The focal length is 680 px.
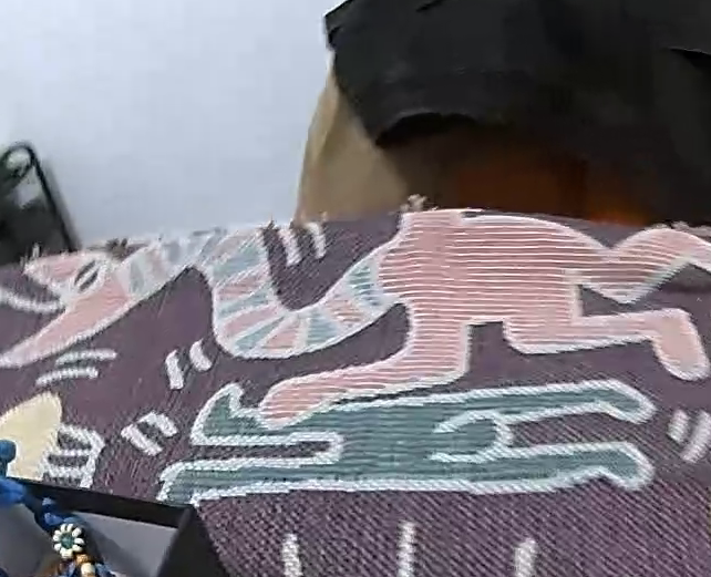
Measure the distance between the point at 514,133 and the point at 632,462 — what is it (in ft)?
1.209

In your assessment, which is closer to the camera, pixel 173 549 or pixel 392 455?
pixel 173 549

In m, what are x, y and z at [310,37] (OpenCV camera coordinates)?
(-0.096, -0.614, 1.571)

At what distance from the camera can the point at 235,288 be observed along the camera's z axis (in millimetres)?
425

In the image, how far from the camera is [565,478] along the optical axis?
0.911 feet

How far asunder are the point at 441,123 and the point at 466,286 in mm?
231

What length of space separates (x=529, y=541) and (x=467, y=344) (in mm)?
128

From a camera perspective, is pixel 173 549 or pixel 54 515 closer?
pixel 173 549

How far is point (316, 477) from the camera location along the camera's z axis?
29.5 centimetres

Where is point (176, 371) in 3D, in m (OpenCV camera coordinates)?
(-0.100, 0.045, 0.373)

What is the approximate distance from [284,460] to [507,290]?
0.550 ft

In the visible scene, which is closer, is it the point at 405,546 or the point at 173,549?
the point at 173,549

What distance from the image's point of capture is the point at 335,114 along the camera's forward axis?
60.4 cm

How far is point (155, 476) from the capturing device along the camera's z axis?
0.307 m

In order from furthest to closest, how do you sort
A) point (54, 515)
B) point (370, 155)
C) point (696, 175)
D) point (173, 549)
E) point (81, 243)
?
point (81, 243)
point (370, 155)
point (696, 175)
point (54, 515)
point (173, 549)

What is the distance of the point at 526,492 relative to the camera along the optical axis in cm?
27.4

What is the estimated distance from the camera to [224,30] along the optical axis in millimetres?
1569

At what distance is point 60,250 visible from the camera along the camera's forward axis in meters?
1.867

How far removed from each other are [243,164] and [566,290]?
1.493 metres

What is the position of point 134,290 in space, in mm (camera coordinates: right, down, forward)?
(-145, -2, 438)

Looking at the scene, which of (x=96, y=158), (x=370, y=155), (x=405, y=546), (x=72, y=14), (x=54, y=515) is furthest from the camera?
(x=96, y=158)

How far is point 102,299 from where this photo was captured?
1.435 feet

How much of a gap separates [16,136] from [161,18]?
55.9 cm
